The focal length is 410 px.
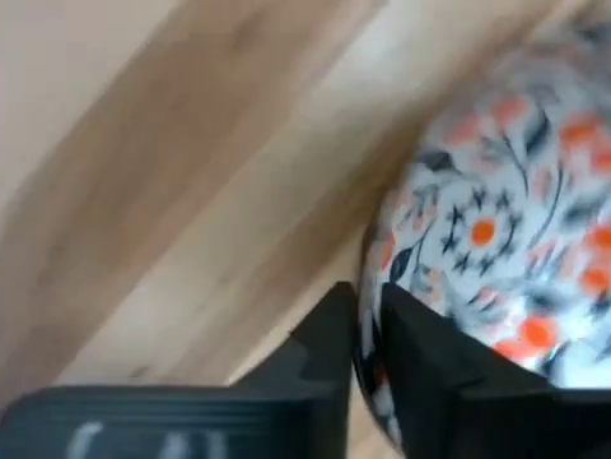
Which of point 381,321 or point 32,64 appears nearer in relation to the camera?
point 381,321

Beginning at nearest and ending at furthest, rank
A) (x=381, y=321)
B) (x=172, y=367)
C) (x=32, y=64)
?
(x=381, y=321) < (x=32, y=64) < (x=172, y=367)

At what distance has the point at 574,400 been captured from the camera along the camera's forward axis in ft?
0.11

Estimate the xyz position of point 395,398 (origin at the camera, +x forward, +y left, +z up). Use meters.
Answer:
(0.087, -0.019, -0.036)

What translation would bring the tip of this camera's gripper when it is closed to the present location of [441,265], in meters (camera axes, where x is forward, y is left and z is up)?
(0.003, -0.020, 0.010)

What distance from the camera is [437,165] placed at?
0.353 feet

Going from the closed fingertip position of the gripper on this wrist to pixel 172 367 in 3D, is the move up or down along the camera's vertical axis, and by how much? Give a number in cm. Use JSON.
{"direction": "down", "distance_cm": 2.7}

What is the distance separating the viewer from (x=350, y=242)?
14.4 cm

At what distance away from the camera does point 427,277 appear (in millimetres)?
110

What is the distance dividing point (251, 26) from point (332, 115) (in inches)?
1.42

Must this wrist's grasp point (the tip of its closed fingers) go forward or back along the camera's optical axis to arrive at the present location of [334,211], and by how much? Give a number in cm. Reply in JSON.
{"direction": "forward", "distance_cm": 3.2}

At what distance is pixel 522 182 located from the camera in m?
0.11

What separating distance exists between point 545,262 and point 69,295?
0.480 ft

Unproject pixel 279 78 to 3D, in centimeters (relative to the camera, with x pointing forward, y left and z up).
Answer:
(13.0, 0.8, 4.7)

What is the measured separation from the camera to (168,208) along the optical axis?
0.13 meters

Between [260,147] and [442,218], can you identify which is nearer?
[442,218]

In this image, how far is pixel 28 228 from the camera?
5.03 inches

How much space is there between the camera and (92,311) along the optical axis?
0.14 metres

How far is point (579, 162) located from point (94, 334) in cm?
15.9

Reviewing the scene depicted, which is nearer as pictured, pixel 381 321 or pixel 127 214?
pixel 381 321

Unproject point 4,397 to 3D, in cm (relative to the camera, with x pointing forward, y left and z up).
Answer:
(13.6, 9.5, -5.3)

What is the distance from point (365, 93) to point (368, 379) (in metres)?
0.09

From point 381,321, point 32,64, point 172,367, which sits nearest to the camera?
point 381,321

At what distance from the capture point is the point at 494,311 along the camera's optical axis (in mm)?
117

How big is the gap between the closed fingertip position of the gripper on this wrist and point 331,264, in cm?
3.8

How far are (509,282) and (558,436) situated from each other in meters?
0.09
